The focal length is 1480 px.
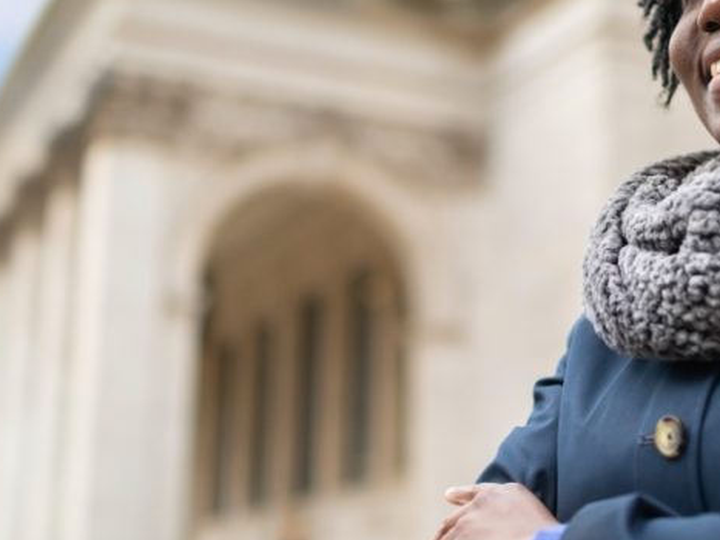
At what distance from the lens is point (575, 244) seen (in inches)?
716

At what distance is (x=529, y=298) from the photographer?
1929cm

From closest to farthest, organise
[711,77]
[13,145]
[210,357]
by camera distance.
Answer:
[711,77] → [13,145] → [210,357]

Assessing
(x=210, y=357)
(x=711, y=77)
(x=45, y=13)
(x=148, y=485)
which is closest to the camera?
(x=711, y=77)

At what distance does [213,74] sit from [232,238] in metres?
7.49

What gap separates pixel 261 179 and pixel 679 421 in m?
18.0

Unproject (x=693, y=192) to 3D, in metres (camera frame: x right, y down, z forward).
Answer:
(0.39, -0.09, 1.69)

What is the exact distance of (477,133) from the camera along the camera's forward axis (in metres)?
20.8

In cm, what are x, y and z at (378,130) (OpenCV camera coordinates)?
(26, -191, 2025)

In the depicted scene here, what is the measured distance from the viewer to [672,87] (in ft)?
7.61

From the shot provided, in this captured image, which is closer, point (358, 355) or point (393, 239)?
point (393, 239)

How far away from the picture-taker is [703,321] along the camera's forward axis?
1627 millimetres

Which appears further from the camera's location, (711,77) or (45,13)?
(45,13)

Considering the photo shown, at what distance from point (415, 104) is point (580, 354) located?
61.2 ft

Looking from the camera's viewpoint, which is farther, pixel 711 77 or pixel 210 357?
pixel 210 357

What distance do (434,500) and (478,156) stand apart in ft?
15.7

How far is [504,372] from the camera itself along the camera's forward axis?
64.3ft

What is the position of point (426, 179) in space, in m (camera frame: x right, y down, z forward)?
(0.92, -1.24, 20.37)

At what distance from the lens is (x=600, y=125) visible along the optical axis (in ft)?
58.9

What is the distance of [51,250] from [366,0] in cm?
577

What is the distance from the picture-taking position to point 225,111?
764 inches

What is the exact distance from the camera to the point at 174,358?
1864 centimetres

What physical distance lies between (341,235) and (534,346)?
7501 mm
